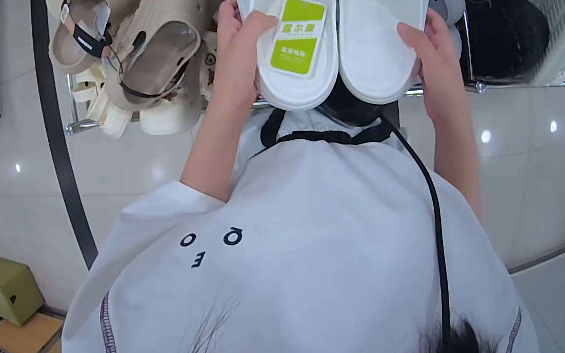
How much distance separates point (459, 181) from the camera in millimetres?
292

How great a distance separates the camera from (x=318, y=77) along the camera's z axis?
0.30m

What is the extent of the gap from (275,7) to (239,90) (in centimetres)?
9.6

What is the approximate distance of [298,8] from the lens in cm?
28.0

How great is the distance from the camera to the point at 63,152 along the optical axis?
57.91 inches

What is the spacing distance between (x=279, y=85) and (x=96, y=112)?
0.35 m

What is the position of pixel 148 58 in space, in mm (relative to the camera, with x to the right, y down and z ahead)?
(-191, -168, 401)

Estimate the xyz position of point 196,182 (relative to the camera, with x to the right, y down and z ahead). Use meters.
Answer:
(-0.091, 0.008, 0.328)

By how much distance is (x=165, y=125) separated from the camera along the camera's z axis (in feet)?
1.48

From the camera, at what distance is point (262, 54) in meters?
0.29

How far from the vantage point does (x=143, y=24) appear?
355 mm

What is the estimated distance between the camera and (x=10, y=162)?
60.02 inches

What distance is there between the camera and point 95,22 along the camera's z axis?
14.66 inches

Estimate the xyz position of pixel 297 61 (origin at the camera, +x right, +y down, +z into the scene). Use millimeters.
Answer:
(16, -109, 289)
